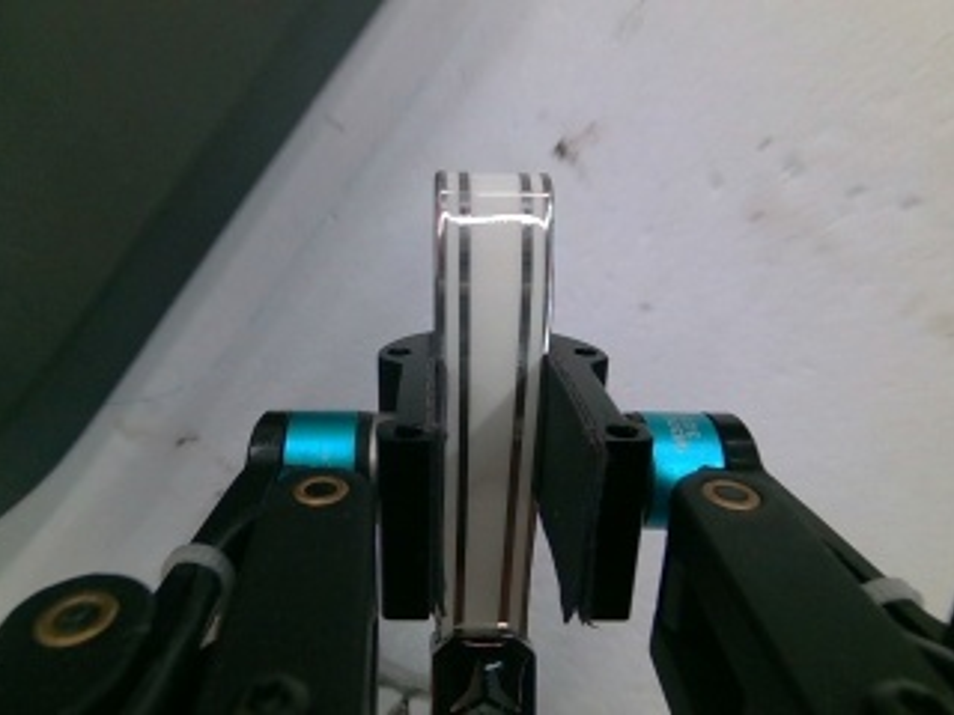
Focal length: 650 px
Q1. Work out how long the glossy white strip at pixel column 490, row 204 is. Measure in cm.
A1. 6.8 centimeters

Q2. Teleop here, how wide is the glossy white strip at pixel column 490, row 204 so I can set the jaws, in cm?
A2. 1.3 centimeters

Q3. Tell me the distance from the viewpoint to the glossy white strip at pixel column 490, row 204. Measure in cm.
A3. 8.8 centimeters

